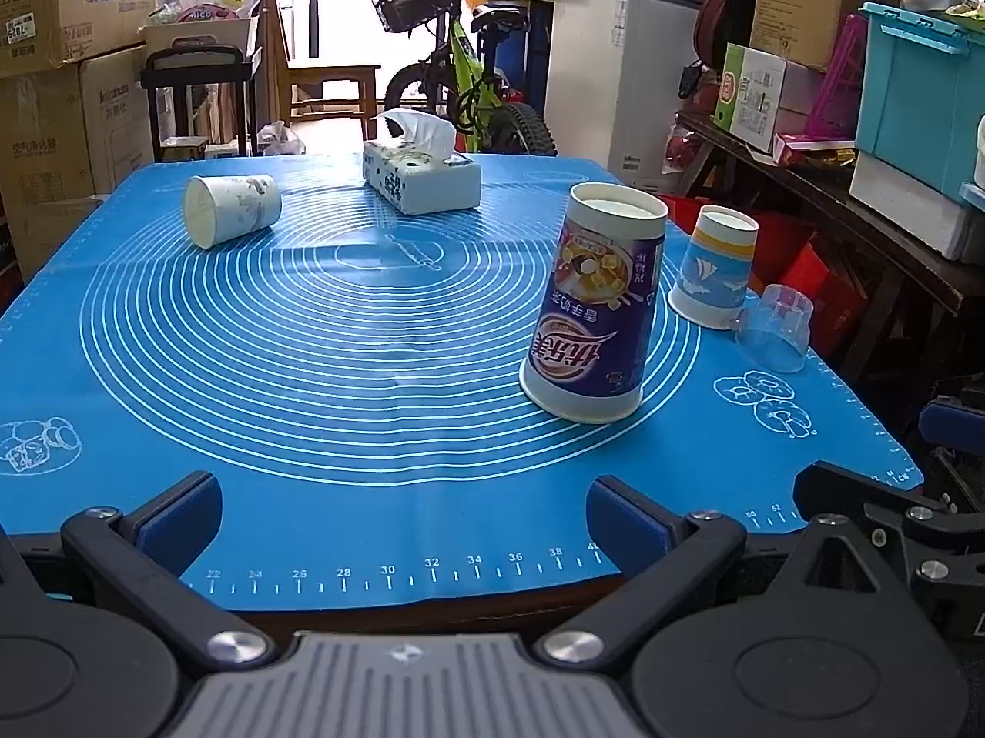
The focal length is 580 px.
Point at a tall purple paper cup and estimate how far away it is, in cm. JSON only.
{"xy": [596, 309], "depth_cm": 29.3}
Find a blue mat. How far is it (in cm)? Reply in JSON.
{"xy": [292, 332], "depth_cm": 39.6}
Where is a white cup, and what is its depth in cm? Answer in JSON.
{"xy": [232, 209], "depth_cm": 48.7}
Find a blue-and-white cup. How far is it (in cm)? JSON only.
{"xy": [711, 267], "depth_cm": 39.9}
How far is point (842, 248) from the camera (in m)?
0.935
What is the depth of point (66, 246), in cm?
51.7
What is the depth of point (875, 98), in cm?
65.4
